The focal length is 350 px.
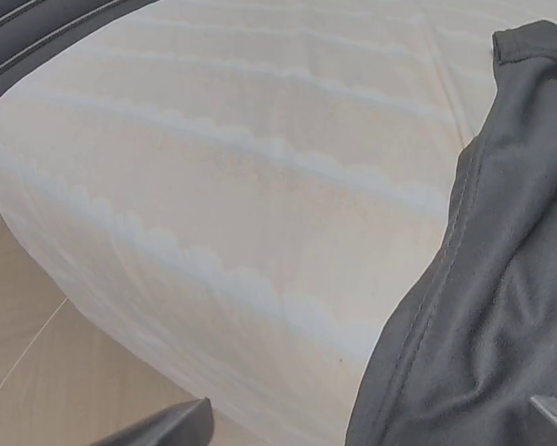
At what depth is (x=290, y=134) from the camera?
20.5 centimetres

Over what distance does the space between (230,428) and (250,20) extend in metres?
0.544

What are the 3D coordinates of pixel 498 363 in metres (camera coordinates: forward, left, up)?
(0.103, -0.078, -0.052)

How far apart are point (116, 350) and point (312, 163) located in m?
0.595

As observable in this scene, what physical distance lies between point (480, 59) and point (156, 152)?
25.6 centimetres

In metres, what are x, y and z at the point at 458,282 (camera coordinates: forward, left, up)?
(0.120, -0.068, -0.023)

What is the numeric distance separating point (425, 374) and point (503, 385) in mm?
30

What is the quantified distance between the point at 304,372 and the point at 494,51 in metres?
0.282

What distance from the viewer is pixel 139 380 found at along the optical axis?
0.566 meters

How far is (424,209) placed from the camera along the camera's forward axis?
0.505ft

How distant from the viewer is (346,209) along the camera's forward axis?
0.536 feet

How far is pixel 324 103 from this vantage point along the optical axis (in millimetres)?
220

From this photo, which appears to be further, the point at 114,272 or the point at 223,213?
the point at 114,272

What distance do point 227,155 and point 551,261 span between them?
0.175m

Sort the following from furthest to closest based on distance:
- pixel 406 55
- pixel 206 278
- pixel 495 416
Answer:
pixel 406 55 → pixel 206 278 → pixel 495 416

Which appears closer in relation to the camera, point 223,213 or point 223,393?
point 223,213

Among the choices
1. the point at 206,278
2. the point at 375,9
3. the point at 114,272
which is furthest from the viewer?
the point at 375,9

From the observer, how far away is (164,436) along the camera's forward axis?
0.076m

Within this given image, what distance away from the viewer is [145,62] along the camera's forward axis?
0.312 m

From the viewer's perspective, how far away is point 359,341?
0.423 feet

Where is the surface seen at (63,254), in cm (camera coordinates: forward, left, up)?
(30.2, 19.7, -2.6)

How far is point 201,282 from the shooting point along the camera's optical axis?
168mm

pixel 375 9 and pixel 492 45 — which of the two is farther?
pixel 375 9
